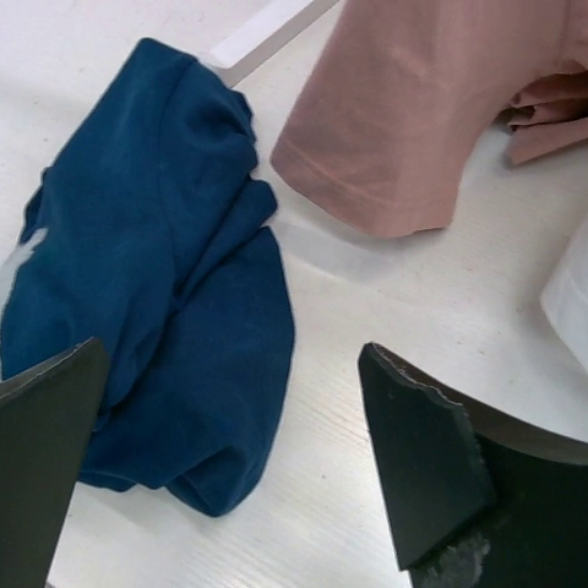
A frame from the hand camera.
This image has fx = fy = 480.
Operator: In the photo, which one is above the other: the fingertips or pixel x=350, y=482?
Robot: the fingertips
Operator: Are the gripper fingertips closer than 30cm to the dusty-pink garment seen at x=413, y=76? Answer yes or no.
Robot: yes
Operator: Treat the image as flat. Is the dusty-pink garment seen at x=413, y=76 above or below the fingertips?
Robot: above
